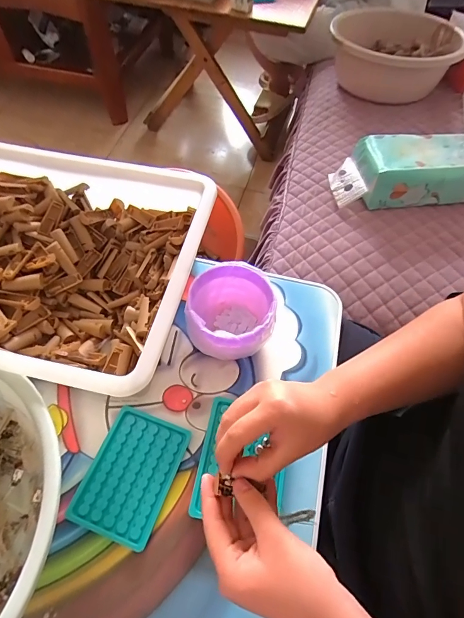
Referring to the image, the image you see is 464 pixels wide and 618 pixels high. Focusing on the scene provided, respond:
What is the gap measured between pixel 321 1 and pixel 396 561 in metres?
1.614

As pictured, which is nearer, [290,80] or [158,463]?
[158,463]

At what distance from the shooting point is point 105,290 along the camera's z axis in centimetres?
52.6

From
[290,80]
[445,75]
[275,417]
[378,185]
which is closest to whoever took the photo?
[275,417]

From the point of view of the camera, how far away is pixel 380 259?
2.255 ft

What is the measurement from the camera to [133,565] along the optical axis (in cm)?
37.7

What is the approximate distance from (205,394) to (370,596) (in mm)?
265

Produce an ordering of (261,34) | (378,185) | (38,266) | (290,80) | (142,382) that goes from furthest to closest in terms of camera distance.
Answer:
(290,80)
(261,34)
(378,185)
(38,266)
(142,382)

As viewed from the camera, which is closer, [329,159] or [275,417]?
[275,417]

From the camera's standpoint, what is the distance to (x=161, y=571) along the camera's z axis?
37.4 centimetres

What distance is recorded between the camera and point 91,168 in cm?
52.9

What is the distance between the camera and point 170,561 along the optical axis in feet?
1.239

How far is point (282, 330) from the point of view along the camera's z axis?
52.3cm

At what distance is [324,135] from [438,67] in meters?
0.317

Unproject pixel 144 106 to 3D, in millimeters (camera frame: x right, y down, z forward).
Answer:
(-440, -1014, 1818)

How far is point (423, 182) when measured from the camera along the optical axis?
71.0 cm

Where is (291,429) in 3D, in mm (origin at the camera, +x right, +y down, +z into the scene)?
(49, 99, 299)

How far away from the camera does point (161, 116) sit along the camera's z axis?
4.983ft

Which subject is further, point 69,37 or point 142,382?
point 69,37

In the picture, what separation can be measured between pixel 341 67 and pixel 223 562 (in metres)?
1.049

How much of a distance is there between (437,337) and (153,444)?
33.8 centimetres

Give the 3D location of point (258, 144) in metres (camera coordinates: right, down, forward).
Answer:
(0.109, -0.673, 1.483)
